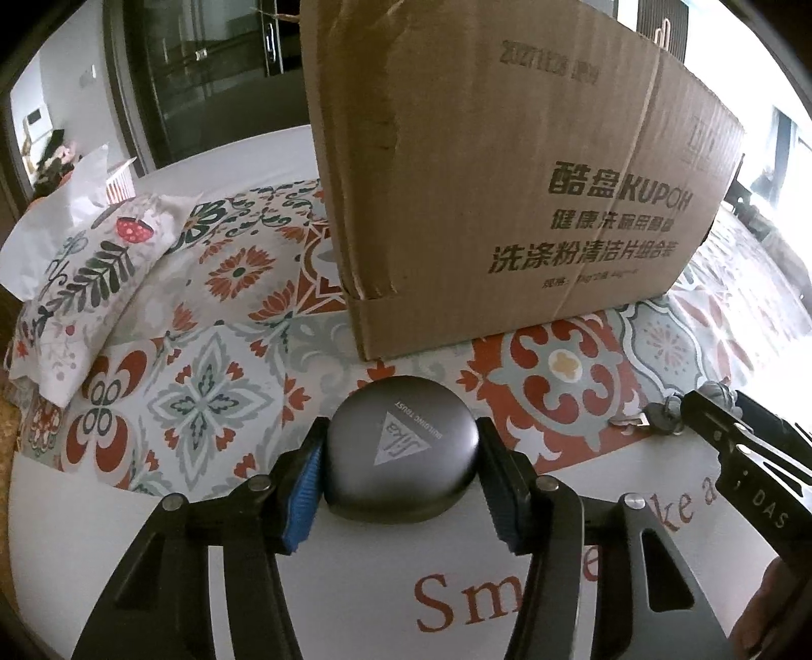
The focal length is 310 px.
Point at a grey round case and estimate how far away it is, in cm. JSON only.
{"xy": [400, 451], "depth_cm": 9.4}
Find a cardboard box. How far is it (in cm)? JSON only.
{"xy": [507, 177], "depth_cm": 7.9}
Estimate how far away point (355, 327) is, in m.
0.121
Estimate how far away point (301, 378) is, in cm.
14.2
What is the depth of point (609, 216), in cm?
9.9
